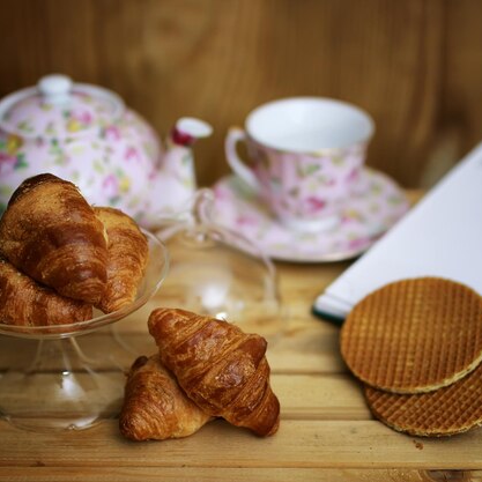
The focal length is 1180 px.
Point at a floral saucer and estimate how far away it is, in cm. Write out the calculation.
Position in the image: (313, 246)
Opposite edges: (214, 221), (408, 207)
Size in pixels = sqrt((408 - 214)**2 + (221 - 207)**2) = 195 px
Physical size ~ 14.7 cm
Distance from the camera = focal length * physical size / size in pixels = 1180 * 14.7 / 195 = 89.0 cm
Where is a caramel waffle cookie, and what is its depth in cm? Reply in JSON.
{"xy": [455, 397], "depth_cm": 69.6}
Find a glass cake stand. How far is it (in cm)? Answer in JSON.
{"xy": [57, 351], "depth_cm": 73.3}
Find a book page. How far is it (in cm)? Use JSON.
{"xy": [481, 241], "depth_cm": 81.8}
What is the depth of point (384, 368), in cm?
71.4
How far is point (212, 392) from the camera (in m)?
0.659
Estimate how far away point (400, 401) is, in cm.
70.2
